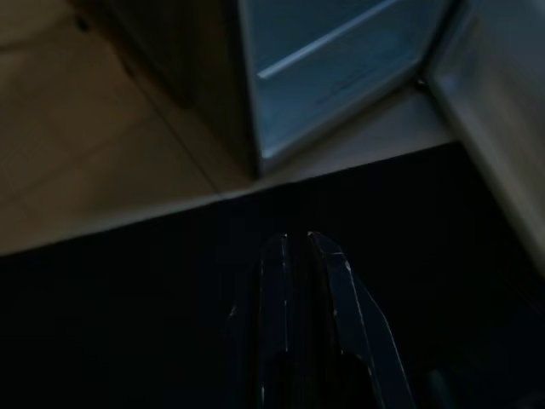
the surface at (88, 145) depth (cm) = 82
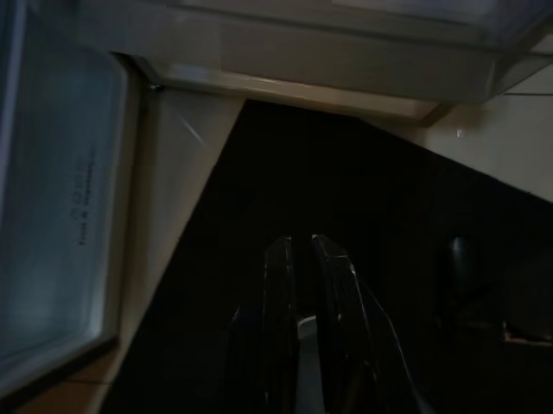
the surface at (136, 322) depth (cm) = 62
